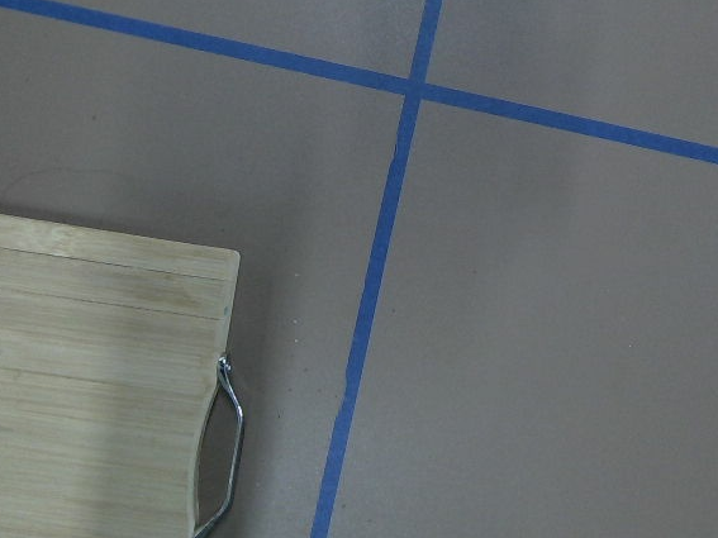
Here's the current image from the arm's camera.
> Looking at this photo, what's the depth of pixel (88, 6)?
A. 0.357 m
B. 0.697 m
A.
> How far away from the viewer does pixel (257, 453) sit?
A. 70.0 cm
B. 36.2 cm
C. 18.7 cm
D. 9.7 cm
B.
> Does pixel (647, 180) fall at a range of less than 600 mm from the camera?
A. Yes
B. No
A.
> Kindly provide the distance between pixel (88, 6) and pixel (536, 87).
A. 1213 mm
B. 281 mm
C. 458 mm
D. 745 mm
B.
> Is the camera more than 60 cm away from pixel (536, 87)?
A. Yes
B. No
B.
